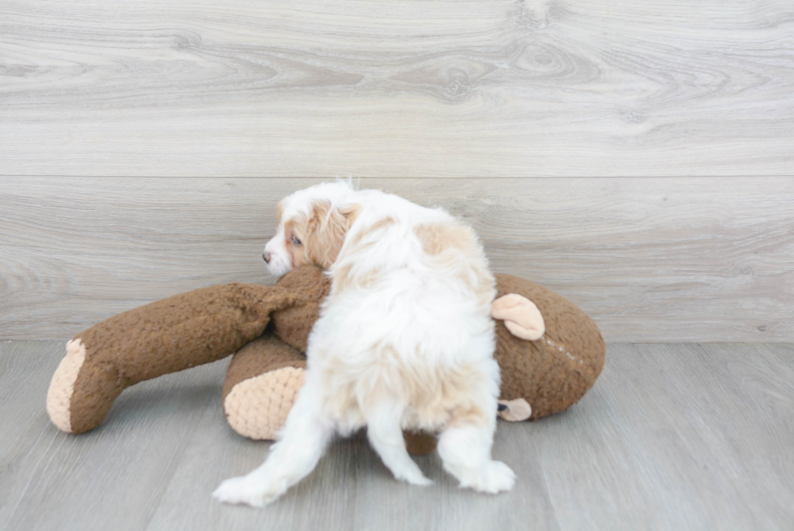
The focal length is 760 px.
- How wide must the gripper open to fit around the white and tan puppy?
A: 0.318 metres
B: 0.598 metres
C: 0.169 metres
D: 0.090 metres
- C
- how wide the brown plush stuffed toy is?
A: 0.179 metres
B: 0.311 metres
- A
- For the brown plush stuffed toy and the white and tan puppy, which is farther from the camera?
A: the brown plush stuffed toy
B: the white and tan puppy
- A
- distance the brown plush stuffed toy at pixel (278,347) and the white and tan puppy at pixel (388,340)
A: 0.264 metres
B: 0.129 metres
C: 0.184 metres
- C
